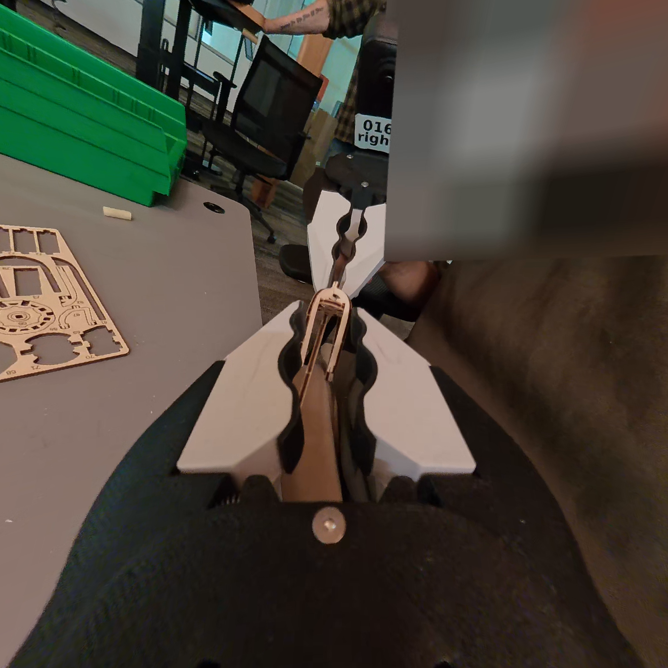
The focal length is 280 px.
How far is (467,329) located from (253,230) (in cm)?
227.4

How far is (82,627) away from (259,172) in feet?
6.901

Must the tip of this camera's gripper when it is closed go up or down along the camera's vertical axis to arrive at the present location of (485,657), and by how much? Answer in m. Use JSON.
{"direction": "down", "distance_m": 0.057}

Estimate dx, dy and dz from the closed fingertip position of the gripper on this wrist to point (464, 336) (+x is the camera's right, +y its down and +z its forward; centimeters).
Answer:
(12.8, 1.7, 12.1)

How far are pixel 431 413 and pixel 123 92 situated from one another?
63.0 cm

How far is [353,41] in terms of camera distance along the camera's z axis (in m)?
3.945

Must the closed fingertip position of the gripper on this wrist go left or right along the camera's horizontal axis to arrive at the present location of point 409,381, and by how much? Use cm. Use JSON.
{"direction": "right", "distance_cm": 2.3}

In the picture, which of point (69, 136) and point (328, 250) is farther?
point (69, 136)

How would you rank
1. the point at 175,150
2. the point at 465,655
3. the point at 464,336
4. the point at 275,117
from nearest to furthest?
the point at 465,655 → the point at 464,336 → the point at 175,150 → the point at 275,117

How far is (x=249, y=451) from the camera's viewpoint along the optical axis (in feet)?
0.218

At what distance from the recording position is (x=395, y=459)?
0.221ft

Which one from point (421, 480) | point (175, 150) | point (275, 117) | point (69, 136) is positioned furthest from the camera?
point (275, 117)

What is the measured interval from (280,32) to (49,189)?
5.331ft

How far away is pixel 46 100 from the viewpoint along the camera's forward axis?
0.281m

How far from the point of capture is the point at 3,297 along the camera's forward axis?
19.6 cm

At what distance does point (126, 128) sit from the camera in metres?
0.309

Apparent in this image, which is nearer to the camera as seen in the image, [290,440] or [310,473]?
[290,440]

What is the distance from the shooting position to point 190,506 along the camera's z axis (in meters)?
0.056

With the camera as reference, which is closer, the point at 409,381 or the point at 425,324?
the point at 409,381

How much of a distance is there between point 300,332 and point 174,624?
3.59 inches

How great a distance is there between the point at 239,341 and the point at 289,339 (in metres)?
0.191

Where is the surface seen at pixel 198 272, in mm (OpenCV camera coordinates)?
(-159, -71, 327)

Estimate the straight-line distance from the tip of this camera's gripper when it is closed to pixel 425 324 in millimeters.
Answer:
213

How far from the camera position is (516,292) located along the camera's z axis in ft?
0.798

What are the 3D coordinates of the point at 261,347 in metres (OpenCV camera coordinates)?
(-0.026, 0.005, 0.101)

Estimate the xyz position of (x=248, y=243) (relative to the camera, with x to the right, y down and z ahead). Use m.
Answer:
(-0.137, -0.145, 0.447)

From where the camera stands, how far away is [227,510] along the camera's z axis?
0.052m
